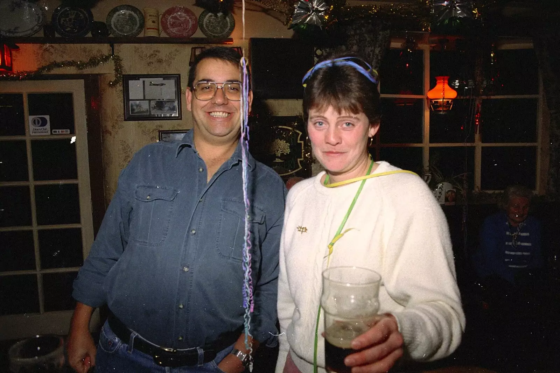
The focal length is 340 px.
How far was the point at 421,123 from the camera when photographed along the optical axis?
5.17 meters

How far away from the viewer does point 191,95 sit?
1705 mm

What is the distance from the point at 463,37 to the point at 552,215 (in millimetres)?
2671

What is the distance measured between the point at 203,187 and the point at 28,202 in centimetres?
363

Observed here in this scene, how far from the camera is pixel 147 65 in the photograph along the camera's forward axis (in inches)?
157

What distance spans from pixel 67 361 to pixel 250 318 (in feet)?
2.83

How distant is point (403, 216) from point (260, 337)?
0.98 metres

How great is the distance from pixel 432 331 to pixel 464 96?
516cm

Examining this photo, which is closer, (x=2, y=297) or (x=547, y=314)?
(x=547, y=314)

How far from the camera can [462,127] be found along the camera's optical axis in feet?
17.2

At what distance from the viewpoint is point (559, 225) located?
4379mm

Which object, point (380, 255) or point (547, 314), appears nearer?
point (380, 255)

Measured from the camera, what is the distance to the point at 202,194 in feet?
5.18

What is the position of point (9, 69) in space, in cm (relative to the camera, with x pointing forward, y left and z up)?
(362, 289, 125)

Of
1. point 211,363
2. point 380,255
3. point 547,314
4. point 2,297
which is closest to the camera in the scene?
point 380,255

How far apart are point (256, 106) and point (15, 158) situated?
2906mm

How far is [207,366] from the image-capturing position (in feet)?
4.90

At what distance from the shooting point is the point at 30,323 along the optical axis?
165 inches

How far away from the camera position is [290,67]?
4.15m

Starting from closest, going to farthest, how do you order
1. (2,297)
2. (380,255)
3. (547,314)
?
(380,255), (547,314), (2,297)

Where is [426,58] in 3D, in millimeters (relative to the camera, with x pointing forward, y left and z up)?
(5027, -2177, 1892)

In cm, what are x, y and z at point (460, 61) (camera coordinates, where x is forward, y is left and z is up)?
(496, -264, 183)
